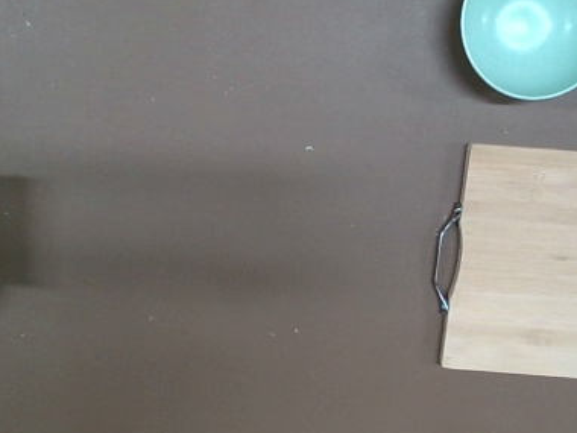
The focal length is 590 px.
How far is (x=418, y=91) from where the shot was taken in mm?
562

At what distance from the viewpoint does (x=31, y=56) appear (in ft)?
1.932

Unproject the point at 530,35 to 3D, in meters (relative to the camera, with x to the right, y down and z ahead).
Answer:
(0.224, -0.167, 0.533)

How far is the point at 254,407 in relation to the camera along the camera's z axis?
646 millimetres

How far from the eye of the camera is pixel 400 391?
2.057 ft

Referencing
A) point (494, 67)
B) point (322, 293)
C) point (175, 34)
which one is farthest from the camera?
point (322, 293)

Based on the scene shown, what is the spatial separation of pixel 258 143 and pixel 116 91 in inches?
5.78

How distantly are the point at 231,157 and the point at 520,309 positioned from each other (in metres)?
0.332

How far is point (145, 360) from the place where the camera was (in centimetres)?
64.6

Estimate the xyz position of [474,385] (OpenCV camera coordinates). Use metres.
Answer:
(0.202, 0.183, 0.617)

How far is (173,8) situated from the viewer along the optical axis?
1.859 feet

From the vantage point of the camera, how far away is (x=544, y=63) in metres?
0.528

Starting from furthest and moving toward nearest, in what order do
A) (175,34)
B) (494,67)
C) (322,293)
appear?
(322,293)
(175,34)
(494,67)

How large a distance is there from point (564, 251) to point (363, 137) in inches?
9.12

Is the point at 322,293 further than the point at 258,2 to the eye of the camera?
Yes

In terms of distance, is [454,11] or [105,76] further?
[105,76]

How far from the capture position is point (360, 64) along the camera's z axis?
56.1 cm

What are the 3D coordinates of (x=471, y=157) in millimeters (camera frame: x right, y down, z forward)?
(178, -57, 561)

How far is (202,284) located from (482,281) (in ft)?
0.948

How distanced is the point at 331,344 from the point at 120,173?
279 millimetres

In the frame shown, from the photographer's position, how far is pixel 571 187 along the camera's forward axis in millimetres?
557

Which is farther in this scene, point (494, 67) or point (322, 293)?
point (322, 293)

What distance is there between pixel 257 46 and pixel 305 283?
240mm
